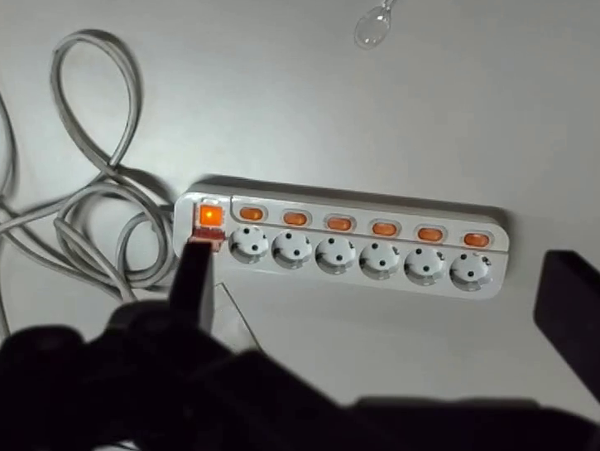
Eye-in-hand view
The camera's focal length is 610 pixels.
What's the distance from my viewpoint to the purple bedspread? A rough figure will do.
Purple bedspread not found
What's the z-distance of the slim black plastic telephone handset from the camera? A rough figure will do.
Not in this picture
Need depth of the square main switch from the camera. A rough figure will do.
58 cm
